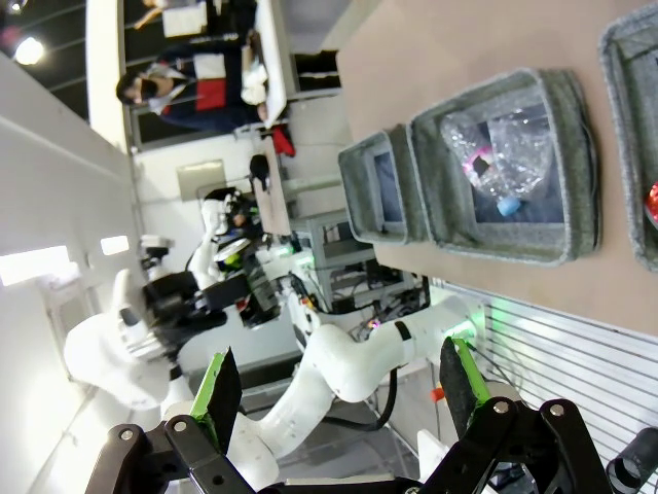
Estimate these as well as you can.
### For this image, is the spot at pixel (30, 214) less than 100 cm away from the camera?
No

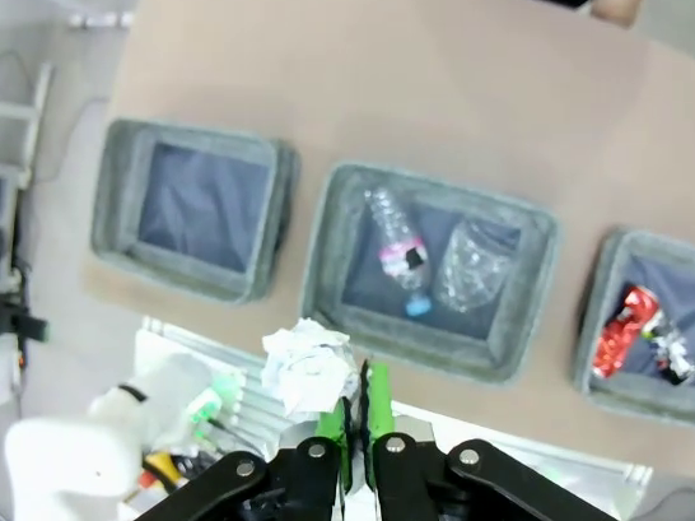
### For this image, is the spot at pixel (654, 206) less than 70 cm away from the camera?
Yes

